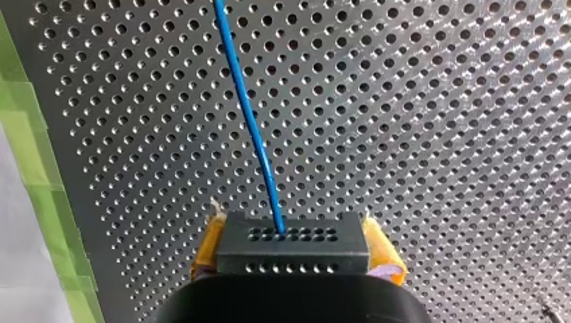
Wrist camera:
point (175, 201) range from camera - 424 millimetres
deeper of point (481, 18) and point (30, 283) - point (30, 283)
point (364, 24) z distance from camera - 330 millimetres
